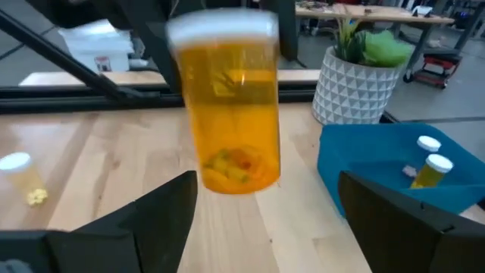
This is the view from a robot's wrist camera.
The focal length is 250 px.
Which way, right or left, must a person slide the blue bin at (371, 150) in this image to put it in line with the gripper? Answer: left
does moving the blue bin at (371, 150) to the small pale bottle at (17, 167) mean bringing it closer to the camera or farther from the camera? Answer: closer
gripper right or left of the small pale bottle? Answer: right
Given the fingertips' 200 mm straight-line range, does the white cap at (438, 162) lie in range? Reply YES or NO. Answer: NO
